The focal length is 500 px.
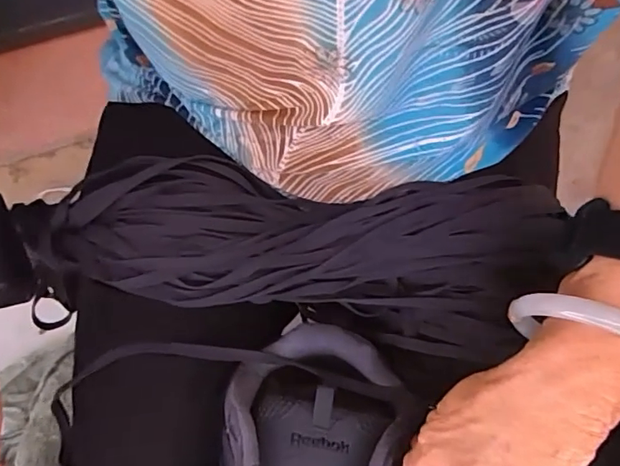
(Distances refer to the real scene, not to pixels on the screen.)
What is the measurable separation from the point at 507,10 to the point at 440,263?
0.503 feet

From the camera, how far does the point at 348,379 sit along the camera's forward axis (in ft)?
1.042

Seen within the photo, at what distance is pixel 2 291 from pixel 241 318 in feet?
0.501

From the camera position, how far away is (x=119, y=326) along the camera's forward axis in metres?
0.352

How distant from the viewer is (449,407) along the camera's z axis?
0.217 meters

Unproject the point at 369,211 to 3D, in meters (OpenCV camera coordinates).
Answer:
(0.040, -0.014, 0.335)

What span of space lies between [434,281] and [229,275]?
0.437ft

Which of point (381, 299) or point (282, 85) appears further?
point (381, 299)

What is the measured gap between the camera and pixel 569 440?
0.619ft

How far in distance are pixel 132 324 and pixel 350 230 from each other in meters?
0.170

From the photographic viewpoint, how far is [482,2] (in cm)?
22.3

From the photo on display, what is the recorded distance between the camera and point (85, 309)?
0.353m

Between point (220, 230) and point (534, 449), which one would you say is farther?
point (220, 230)

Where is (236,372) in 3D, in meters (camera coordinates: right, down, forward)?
(-0.048, 0.091, 0.323)

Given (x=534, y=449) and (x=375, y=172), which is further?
(x=375, y=172)

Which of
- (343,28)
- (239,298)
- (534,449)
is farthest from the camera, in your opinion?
(239,298)

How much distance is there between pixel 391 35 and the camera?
0.241 meters

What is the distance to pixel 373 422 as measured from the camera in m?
0.292

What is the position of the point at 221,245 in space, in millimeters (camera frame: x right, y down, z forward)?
(-55, 8, 312)

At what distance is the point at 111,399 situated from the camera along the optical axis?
0.297 meters

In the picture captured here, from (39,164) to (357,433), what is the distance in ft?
2.293

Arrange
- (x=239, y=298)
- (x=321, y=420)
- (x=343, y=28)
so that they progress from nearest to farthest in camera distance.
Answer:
(x=343, y=28) < (x=321, y=420) < (x=239, y=298)

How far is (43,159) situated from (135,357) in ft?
1.951
